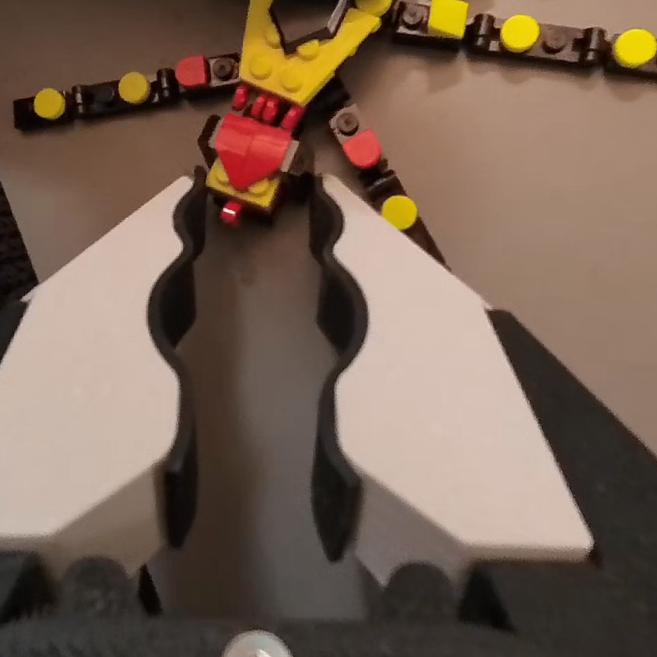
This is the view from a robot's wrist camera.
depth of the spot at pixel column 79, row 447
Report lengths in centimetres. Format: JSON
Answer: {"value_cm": 7.3}
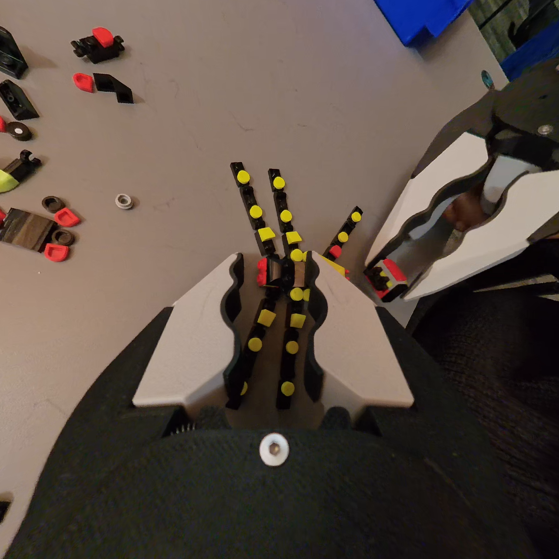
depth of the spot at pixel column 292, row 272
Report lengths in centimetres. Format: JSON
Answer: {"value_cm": 14.8}
